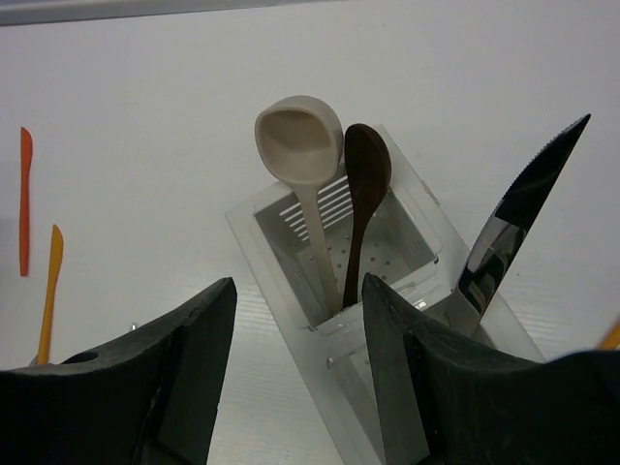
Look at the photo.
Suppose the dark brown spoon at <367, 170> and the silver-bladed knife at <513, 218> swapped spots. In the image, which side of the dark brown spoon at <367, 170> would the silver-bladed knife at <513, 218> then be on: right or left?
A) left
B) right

A

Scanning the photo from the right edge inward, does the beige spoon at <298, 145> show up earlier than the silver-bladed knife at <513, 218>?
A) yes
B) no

B

